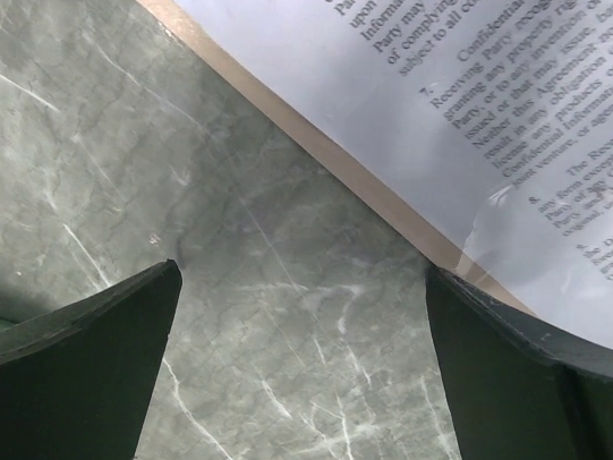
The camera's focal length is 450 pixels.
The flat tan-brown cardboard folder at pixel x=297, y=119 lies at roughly 12.4 centimetres from the camera.
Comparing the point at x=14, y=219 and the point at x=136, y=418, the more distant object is the point at x=14, y=219.
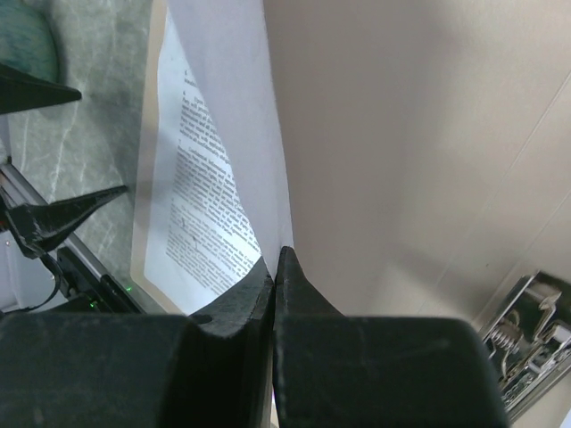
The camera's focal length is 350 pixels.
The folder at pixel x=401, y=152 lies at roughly 15.7 centimetres from the camera.
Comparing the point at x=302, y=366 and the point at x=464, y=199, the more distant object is the point at x=464, y=199.
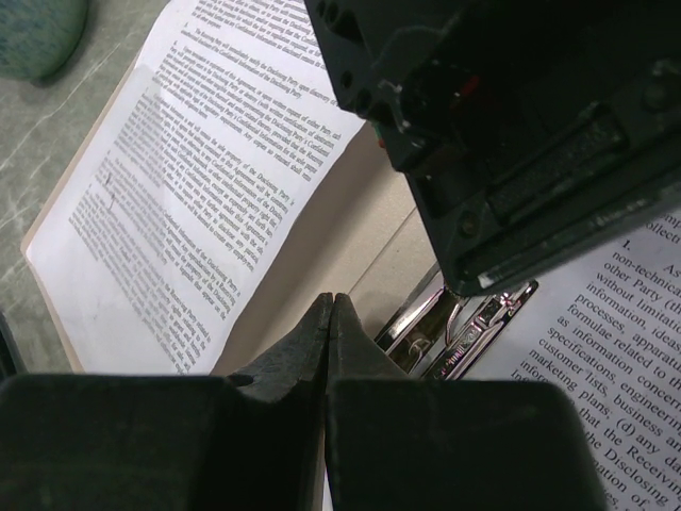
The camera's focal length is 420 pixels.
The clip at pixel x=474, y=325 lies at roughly 14.0 centimetres from the camera.
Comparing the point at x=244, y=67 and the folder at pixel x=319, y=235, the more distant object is the point at x=244, y=67.
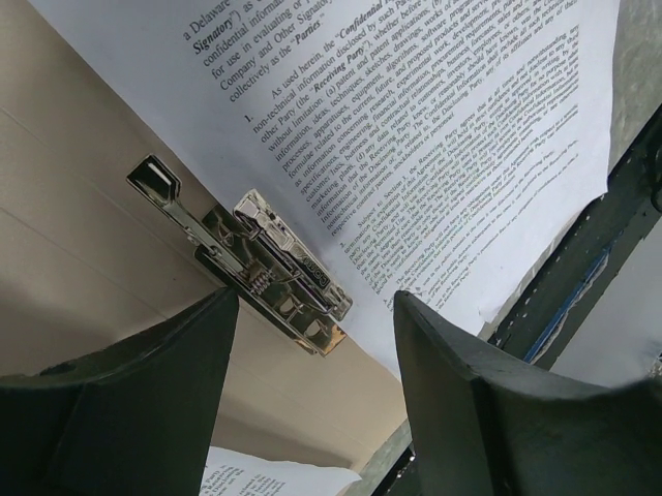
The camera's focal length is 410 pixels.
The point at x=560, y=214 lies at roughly 28.3 centimetres from the camera.
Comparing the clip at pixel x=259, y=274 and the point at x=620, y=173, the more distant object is the point at x=620, y=173.
